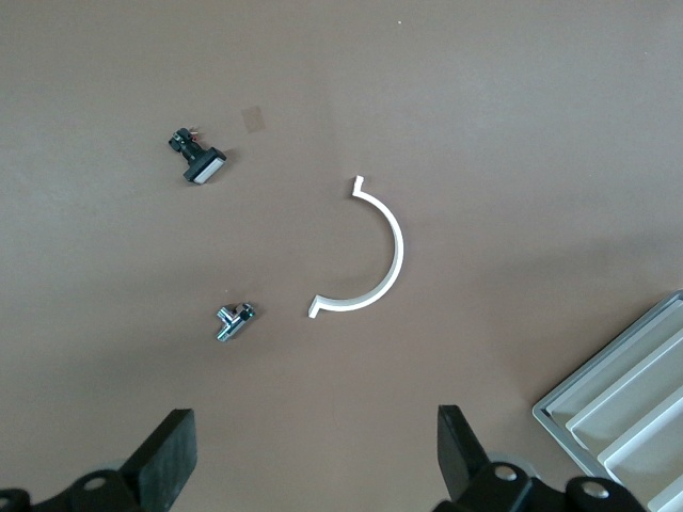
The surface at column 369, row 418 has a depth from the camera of 23.4 in.
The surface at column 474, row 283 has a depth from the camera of 22.4 in.
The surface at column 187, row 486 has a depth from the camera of 23.3 in.
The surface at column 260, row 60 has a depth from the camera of 19.6 in.
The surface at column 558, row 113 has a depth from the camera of 21.0 in.
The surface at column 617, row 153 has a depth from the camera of 21.6 in.
